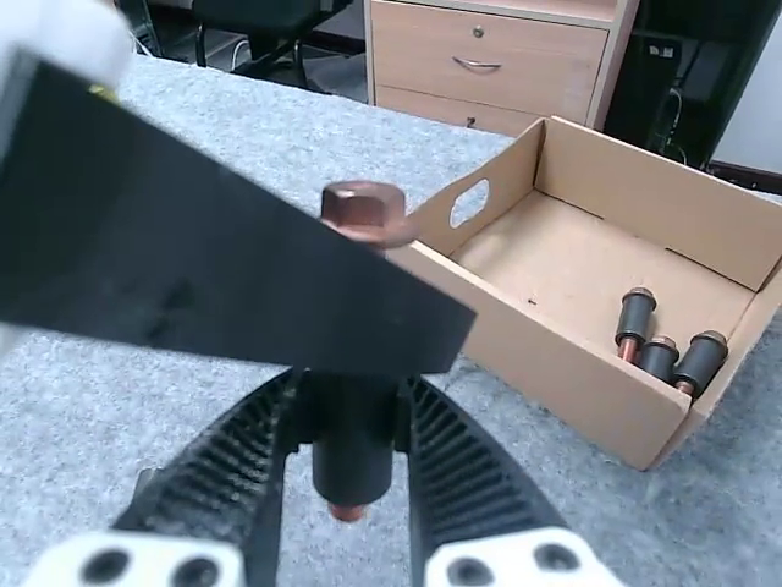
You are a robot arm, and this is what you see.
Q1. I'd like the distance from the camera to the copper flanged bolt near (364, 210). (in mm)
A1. 105

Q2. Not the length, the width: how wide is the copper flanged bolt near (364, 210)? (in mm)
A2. 16

